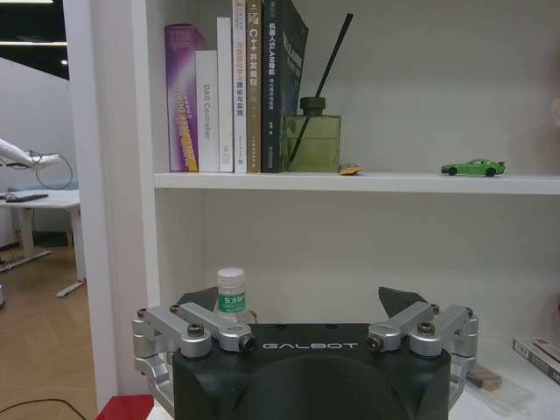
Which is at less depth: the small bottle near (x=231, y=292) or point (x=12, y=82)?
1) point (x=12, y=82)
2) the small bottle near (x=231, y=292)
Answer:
2
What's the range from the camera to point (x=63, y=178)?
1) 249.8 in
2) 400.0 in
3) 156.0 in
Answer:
3
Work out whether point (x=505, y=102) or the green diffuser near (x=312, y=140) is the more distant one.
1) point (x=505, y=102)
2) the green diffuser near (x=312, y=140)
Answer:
1
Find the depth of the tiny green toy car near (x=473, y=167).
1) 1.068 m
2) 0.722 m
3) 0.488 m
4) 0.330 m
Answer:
3
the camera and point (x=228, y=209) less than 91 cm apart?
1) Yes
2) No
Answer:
1
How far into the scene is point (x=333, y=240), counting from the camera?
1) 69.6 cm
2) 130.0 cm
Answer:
1
